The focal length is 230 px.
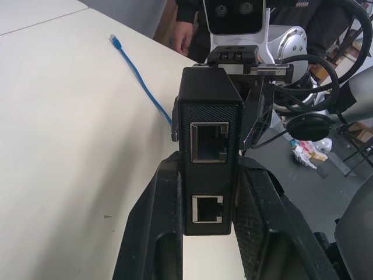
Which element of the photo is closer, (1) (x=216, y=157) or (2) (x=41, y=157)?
(1) (x=216, y=157)

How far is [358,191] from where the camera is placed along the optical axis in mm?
286

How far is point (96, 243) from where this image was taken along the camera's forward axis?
0.18 meters

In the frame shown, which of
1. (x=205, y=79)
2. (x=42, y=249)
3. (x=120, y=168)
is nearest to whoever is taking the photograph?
(x=205, y=79)

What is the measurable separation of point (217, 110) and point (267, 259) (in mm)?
46

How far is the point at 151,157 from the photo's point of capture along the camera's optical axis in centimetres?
27.1

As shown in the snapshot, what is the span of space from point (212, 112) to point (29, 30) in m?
0.39

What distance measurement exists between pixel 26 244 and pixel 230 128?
16.4 cm

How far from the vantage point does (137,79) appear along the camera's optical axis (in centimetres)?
38.8

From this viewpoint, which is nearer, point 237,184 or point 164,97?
point 237,184

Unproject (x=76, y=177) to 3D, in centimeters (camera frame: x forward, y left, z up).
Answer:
(20.7, 10.0, -3.3)

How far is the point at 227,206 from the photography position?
0.08 meters

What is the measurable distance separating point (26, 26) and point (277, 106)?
15.15 inches

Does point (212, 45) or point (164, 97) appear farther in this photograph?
point (164, 97)

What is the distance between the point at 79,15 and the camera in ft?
1.55

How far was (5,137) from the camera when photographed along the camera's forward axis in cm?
20.2

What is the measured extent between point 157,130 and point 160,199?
24.9 cm

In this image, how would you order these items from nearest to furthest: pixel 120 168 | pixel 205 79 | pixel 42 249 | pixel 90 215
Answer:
pixel 205 79 < pixel 42 249 < pixel 90 215 < pixel 120 168

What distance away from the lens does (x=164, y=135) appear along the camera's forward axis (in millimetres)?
311

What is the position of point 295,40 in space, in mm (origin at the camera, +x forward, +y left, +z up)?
(263, -124, 115)

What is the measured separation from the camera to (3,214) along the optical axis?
0.527 feet

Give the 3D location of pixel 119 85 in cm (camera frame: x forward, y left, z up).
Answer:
(34.7, 10.2, 8.3)

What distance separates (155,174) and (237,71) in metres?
0.11
